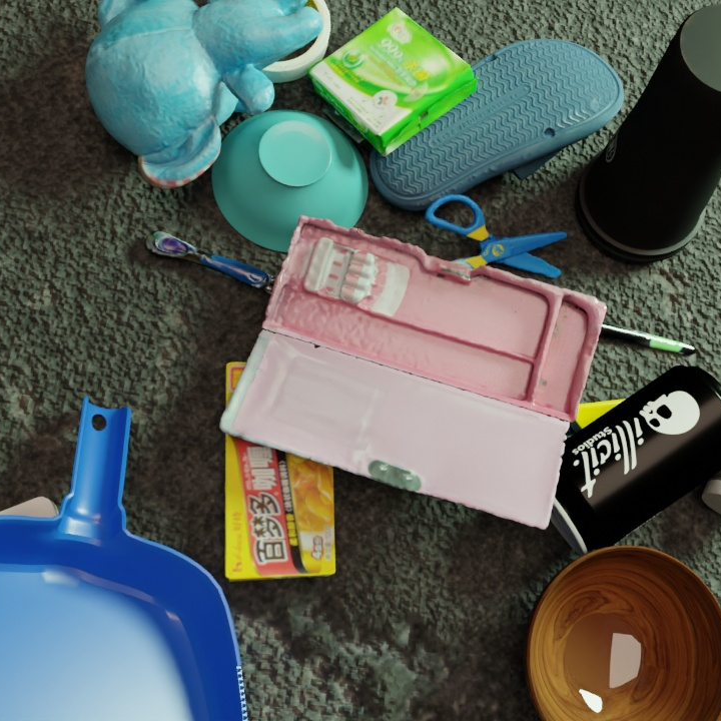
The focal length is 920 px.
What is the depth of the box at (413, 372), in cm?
64.6
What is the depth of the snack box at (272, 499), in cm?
65.0
